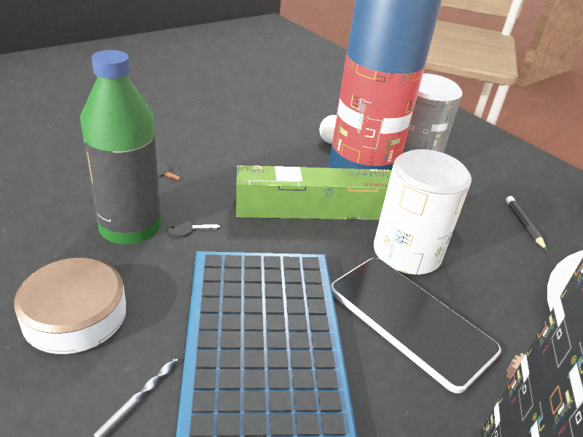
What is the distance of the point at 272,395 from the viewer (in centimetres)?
40.1

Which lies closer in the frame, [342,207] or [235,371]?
[235,371]

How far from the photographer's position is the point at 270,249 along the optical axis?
0.56m

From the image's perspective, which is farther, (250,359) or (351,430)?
(250,359)

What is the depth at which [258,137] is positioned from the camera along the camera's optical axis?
0.74 metres

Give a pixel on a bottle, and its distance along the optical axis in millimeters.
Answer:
[121, 153], 476 millimeters

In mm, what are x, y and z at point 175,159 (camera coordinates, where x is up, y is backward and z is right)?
(74, -673, -147)

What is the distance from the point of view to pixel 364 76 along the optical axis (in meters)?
0.57

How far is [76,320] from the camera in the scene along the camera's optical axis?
1.369 ft

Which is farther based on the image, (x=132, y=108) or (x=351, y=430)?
(x=132, y=108)

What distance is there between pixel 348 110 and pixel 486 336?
0.28 meters

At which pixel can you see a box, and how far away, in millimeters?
(310, 192), 580 millimeters

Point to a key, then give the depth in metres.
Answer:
[186, 228], 0.565 metres

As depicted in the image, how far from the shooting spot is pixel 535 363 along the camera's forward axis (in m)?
0.34

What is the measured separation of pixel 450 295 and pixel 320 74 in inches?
20.75

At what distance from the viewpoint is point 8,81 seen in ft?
2.61

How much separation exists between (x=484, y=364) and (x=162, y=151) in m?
0.46

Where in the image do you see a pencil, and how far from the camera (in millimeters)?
(525, 221), 626 millimeters

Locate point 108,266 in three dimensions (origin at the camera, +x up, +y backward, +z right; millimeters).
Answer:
(-42, -466, -161)

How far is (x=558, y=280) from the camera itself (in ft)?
1.77

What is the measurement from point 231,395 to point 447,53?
1464mm
